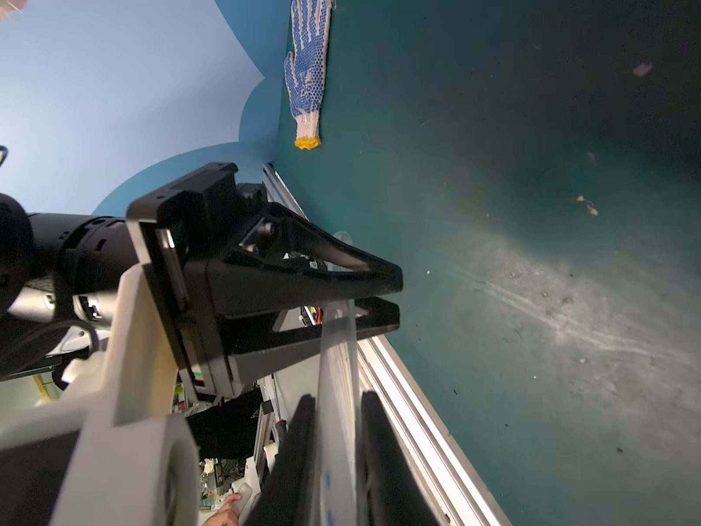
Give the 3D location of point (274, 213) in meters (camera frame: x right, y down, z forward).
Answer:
(-0.039, -0.024, 0.145)

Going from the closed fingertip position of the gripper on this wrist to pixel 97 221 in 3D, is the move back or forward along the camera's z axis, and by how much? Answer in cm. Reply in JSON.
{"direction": "forward", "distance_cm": 4.3}

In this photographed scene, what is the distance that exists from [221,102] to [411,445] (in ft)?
1.913

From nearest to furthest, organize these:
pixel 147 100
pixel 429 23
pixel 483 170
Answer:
pixel 483 170
pixel 429 23
pixel 147 100

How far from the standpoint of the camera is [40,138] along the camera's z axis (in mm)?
446

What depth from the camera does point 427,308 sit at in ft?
0.882

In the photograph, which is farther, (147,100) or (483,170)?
(147,100)

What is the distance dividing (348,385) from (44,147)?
67.1cm

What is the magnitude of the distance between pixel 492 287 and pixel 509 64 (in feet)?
0.443

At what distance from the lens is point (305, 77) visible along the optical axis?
0.409m

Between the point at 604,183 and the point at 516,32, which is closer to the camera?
the point at 604,183

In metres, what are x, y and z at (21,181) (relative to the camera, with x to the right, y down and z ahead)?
(-0.574, -0.132, 0.470)

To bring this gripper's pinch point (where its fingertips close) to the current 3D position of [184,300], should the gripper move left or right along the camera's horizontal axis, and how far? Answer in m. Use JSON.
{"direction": "left", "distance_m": 0.058}

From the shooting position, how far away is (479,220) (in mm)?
217

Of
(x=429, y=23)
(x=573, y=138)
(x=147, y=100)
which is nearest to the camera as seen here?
(x=573, y=138)

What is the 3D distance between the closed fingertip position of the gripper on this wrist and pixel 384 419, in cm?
3.4

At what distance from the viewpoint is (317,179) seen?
1.381 feet

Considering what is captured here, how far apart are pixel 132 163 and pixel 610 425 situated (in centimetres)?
70.4

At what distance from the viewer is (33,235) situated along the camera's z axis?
12.6 centimetres

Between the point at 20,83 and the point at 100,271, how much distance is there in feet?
1.746

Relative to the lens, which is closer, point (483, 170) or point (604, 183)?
point (604, 183)

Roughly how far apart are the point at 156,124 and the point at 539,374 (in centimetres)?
63.7

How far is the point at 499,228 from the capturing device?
205 mm

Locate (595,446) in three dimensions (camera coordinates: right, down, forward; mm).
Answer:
(133, 93, 176)

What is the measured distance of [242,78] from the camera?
1.689 feet

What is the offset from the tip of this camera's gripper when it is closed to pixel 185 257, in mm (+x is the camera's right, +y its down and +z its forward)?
(-57, -47, 9)

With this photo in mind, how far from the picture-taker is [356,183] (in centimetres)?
33.9
